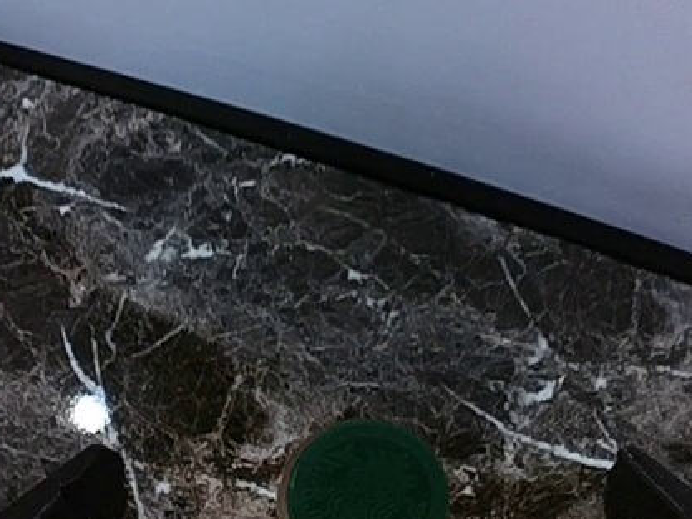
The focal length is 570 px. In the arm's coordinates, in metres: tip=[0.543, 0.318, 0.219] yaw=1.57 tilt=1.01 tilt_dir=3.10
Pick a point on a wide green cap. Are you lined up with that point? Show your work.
Wide green cap: pixel (369, 485)
Where the gripper would land if lowered straight down: (358, 495)
Gap right in the picture: about 0.003 m
Gap up in the picture: about 0.003 m
Picture right, in the arm's axes = (cos(yaw), sin(yaw)) = (cos(1.57), sin(1.57)) = (0.001, 1.000)
Picture up, in the arm's axes = (-sin(yaw), cos(yaw)) = (-1.000, 0.001)
Move = gap right * picture right + gap up * picture up = 0.003 * (0.001, 1.000) + 0.003 * (-1.000, 0.001) = (-0.003, 0.003) m
New position = tip + move = (0.543, 0.318) + (-0.003, 0.003) = (0.540, 0.321) m
Length of the move = sqrt((-0.003)^2 + 0.003^2) = 0.004 m
Lined up (within 0.02 m)? 0.004 < 0.02, so yes
